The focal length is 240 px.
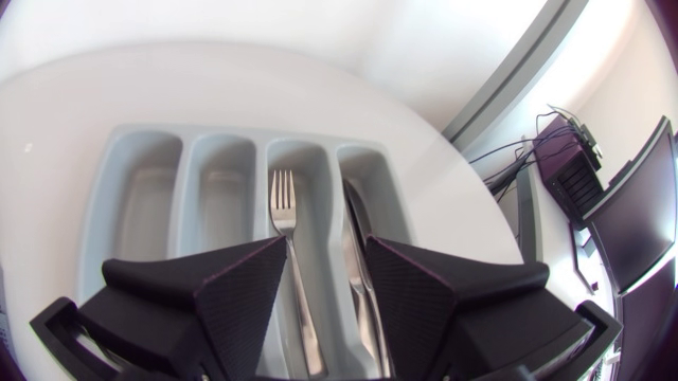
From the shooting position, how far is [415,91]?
2.026ft

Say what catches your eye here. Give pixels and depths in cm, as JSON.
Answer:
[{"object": "fork", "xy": [284, 213], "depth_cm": 22.2}, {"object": "knife", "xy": [357, 236], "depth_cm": 24.0}]

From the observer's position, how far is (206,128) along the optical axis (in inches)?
7.48

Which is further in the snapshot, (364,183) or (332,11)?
(332,11)

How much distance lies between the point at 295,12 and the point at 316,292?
46.5 centimetres

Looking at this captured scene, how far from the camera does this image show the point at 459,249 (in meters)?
0.290

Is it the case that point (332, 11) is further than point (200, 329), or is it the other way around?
point (332, 11)

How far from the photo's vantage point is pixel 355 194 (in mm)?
272

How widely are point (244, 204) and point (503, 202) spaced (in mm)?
1044

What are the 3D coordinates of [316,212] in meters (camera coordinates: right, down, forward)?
(-0.012, 0.032, 0.227)

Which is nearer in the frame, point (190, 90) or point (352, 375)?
point (352, 375)

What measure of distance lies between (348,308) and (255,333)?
11.3 cm

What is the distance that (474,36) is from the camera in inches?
18.23

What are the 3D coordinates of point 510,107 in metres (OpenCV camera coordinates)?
(0.325, -0.128, 0.330)

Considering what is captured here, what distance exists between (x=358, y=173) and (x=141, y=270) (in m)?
0.239

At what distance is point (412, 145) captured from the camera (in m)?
0.381

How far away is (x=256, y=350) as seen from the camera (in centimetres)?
8.3

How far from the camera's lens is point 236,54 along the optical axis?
37.4 cm
